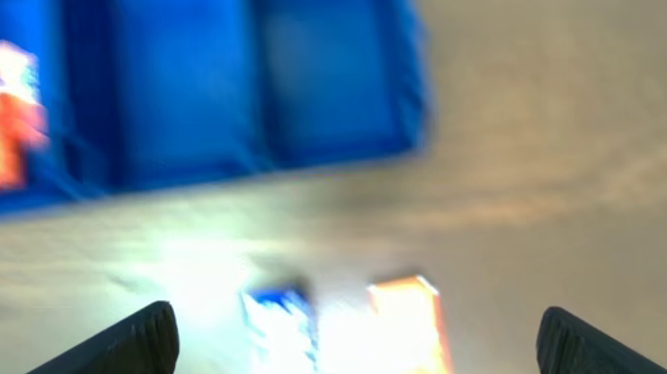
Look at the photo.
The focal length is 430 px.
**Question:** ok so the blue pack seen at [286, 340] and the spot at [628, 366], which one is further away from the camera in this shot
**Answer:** The blue pack seen at [286, 340]

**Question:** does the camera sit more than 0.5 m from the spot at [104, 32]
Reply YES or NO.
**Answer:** NO

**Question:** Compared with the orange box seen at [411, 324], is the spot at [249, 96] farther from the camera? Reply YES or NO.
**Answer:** NO

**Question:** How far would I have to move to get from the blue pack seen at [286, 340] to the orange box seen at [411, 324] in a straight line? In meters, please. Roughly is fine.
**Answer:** About 0.09 m

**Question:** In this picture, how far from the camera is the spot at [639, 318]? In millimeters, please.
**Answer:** About 303 mm

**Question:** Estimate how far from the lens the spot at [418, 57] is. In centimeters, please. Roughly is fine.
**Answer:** About 23 cm

